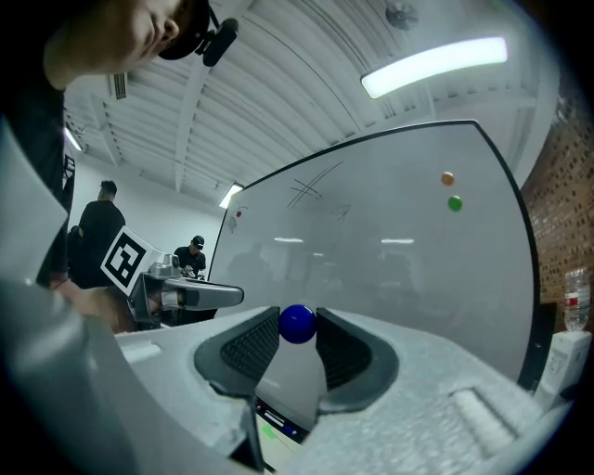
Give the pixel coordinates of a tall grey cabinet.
The camera can't see the tall grey cabinet from here.
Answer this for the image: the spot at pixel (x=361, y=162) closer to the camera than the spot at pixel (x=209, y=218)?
yes
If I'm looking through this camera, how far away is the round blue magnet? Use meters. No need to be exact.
The depth at the round blue magnet is 0.09 m.
